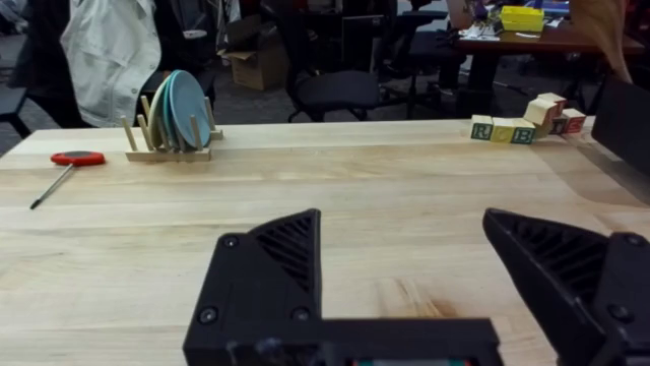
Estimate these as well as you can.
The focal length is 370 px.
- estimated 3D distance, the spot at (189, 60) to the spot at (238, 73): 1.82 meters.
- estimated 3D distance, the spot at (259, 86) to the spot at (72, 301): 2.87 meters.
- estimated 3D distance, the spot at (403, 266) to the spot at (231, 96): 2.81 meters.
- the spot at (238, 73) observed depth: 3.14 meters.
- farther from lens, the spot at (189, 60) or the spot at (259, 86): The spot at (259, 86).
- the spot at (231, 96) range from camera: 2.96 meters.
